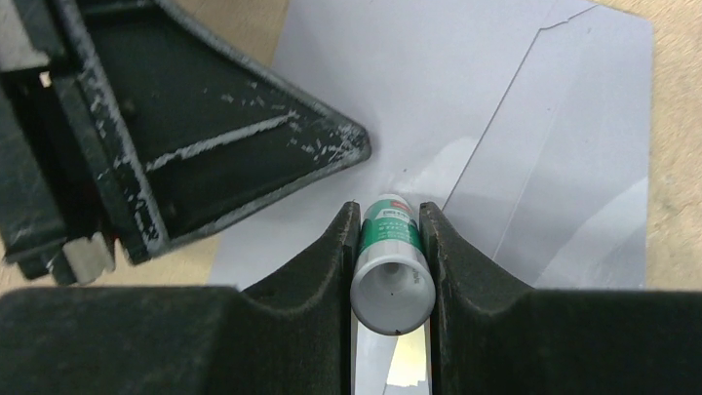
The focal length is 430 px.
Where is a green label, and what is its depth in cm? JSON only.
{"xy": [390, 224], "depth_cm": 12.3}
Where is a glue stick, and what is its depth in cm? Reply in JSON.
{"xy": [393, 285], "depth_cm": 10.5}
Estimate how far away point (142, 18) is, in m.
0.109
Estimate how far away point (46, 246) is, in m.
0.083
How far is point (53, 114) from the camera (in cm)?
9.3
